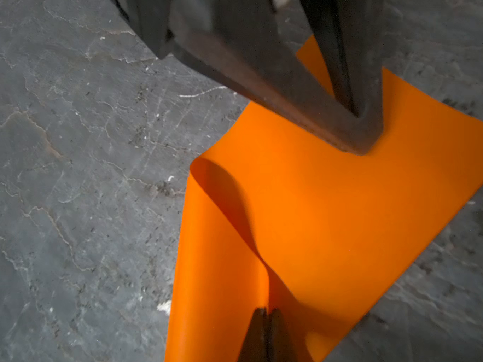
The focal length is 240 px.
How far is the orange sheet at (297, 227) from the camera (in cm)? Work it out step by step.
Physical span ≈ 9.8 cm
Edge pixels: (210, 148), (377, 300)
Apparent span = √((377 - 210)² + (300 - 148)²) = 226 px
Distance from the camera = focal length · physical span / apparent span = 240 · 9.8 / 226 = 10.4 cm
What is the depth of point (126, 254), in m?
0.127
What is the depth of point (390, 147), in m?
0.098
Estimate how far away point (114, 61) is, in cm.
17.0
